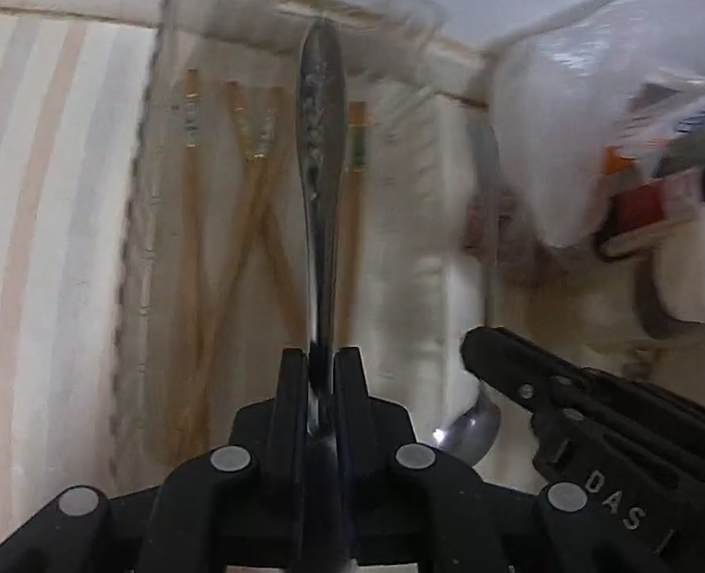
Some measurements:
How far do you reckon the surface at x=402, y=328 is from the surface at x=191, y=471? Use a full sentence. The estimated distance from the surface at x=191, y=471 to the surface at x=402, y=328 is 249 millimetres.
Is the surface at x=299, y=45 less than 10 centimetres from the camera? no
